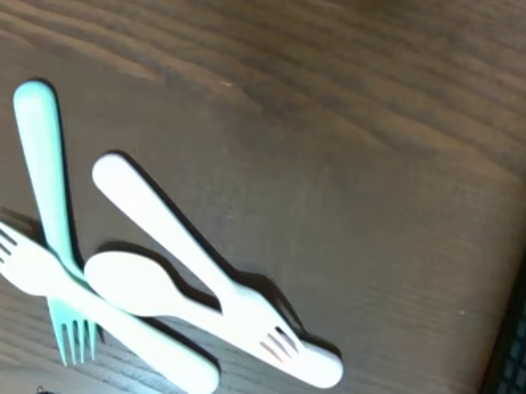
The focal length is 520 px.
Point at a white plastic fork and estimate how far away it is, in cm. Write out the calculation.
Position in the image: (255, 318)
Edge pixels: (96, 162), (294, 360)
Size in the image = √((294 - 96)² + (360 - 162)²) = 280 px
Physical size ≈ 16.0 cm
Depth = focal length × physical size / size in the image = 520 × 16.0 / 280 = 29.7 cm
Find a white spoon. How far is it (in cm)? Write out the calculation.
Position in the image: (131, 280)
Edge pixels: (88, 260), (336, 384)
Size in the image = √((336 - 88)² + (384 - 260)²) = 277 px
Physical size ≈ 16.0 cm
Depth = focal length × physical size / size in the image = 520 × 16.0 / 277 = 30.0 cm
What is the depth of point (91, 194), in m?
0.30
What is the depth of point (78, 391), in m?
0.31
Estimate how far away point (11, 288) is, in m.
0.30
